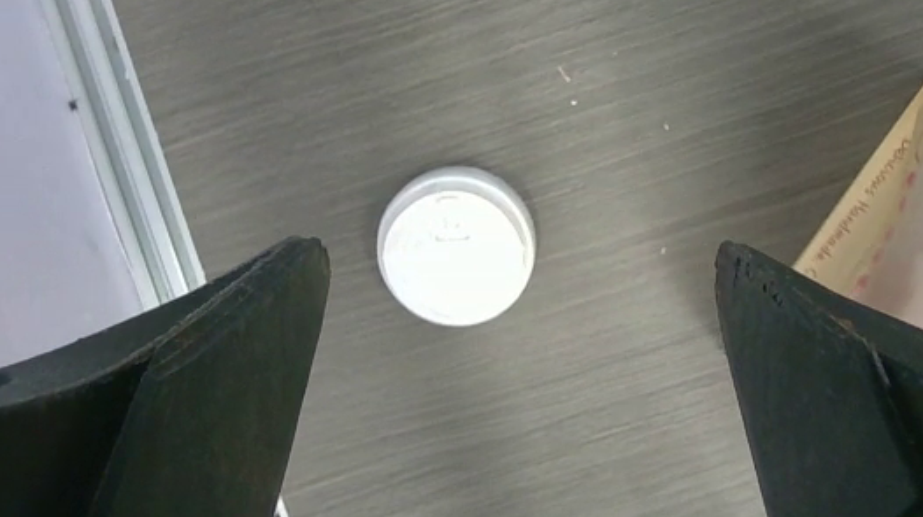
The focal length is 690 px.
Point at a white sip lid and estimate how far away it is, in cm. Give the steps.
Location: (457, 242)
Edge pixels: (456, 167), (456, 325)
Span in the image = 325 − 167 = 158 px
Real span ≈ 8.9 cm
Distance = focal length × real span / span in the image = 690 × 8.9 / 158 = 38.9 cm
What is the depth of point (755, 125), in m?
0.40
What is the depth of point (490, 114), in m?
0.40
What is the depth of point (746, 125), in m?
0.40
